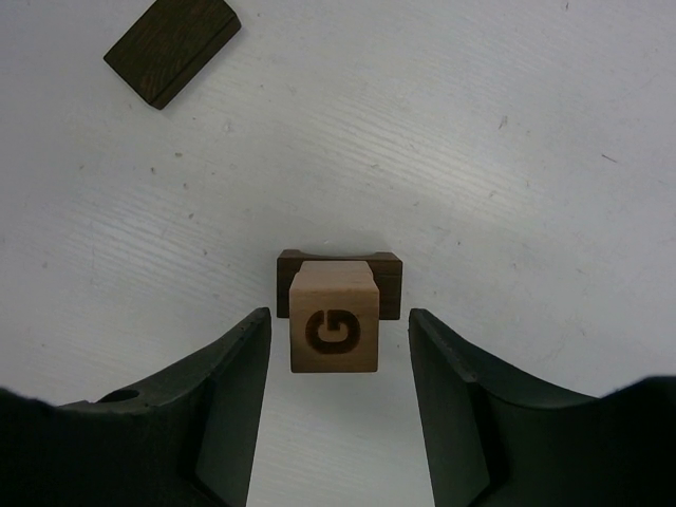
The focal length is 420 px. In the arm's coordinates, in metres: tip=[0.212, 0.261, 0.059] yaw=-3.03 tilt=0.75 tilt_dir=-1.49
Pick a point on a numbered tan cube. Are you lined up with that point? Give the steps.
Numbered tan cube: at (334, 296)
Going straight down, the gripper lands at: (342, 310)
Error right in the image ≈ -0.002 m
Error up in the image ≈ 0.008 m
Image right, in the arm's axes = (cos(yaw), sin(yaw)) = (cos(-3.03), sin(-3.03)) = (-0.994, -0.111)
Image up, in the arm's axes = (-sin(yaw), cos(yaw)) = (0.111, -0.994)
Move = error right × image right + error up × image up = -0.002 × (-0.994, -0.111) + 0.008 × (0.111, -0.994) = (0.003, -0.008) m
Target = tip + move = (0.212, 0.261) + (0.003, -0.008) = (0.215, 0.253) m
Length of the move = √(0.003² + (-0.008)²) = 0.009 m
Lined up (within 0.02 m)? 0.009 < 0.02, so yes
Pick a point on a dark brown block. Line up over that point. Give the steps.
Dark brown block: at (172, 41)
Going straight down, the gripper lands at: (342, 310)
Error right in the image ≈ -0.075 m
Error up in the image ≈ 0.110 m
Image right, in the arm's axes = (cos(yaw), sin(yaw)) = (cos(-3.03), sin(-3.03)) = (-0.994, -0.111)
Image up, in the arm's axes = (-sin(yaw), cos(yaw)) = (0.111, -0.994)
Move = error right × image right + error up × image up = -0.075 × (-0.994, -0.111) + 0.110 × (0.111, -0.994) = (0.087, -0.101) m
Target = tip + move = (0.212, 0.261) + (0.087, -0.101) = (0.299, 0.160) m
Length of the move = √(0.087² + (-0.101)²) = 0.133 m
Lined up before the move (within 0.02 m)? 0.133 ≥ 0.02, so no
